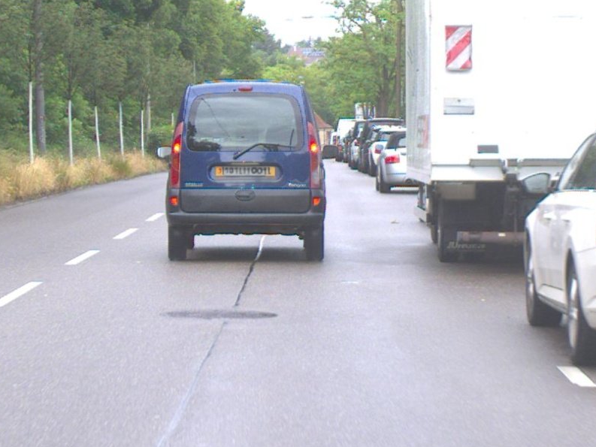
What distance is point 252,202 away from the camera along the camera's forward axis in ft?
82.8

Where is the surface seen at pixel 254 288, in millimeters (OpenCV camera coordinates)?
(-368, 545, 21650)

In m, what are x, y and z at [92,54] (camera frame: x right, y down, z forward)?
(-5.52, -4.49, 68.74)

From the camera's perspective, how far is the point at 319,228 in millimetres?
25535

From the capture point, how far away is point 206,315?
62.5ft

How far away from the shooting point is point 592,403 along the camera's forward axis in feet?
44.6

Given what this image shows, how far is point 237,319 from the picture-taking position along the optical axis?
1885 cm

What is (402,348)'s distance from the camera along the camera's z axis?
16572 mm

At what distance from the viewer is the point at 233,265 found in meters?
25.3

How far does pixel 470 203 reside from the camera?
78.7 ft

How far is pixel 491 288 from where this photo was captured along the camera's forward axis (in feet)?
72.4
